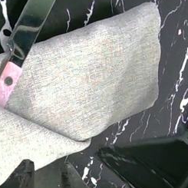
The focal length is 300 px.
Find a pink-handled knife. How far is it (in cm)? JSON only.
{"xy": [27, 21], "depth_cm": 19.8}
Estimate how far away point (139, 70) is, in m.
0.266
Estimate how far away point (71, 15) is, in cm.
23.5
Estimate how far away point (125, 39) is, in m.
0.235
